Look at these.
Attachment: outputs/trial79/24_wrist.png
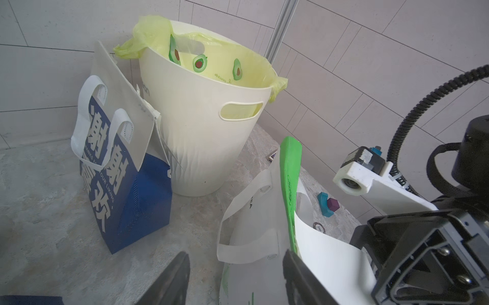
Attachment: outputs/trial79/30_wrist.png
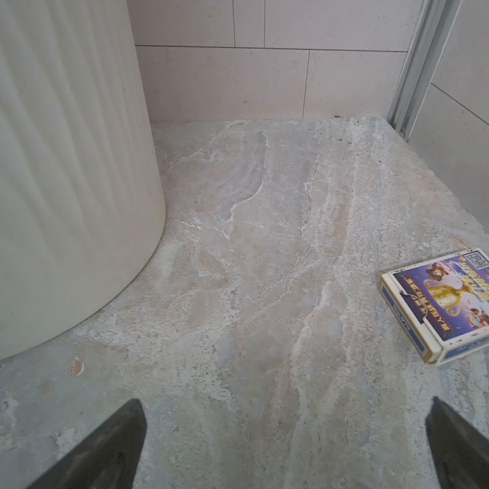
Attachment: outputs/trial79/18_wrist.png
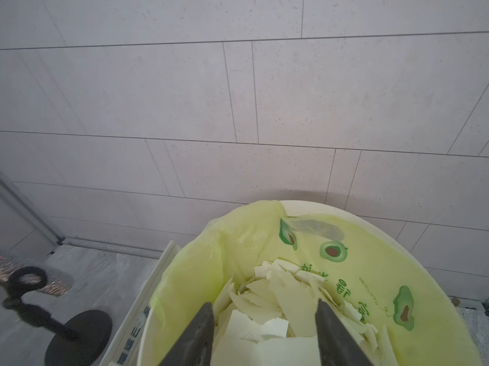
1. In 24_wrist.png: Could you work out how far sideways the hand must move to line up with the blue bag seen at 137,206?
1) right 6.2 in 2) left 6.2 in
2)
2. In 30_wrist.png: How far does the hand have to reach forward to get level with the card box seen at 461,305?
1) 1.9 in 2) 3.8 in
2)
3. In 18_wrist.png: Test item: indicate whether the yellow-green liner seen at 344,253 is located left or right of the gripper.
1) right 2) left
1)
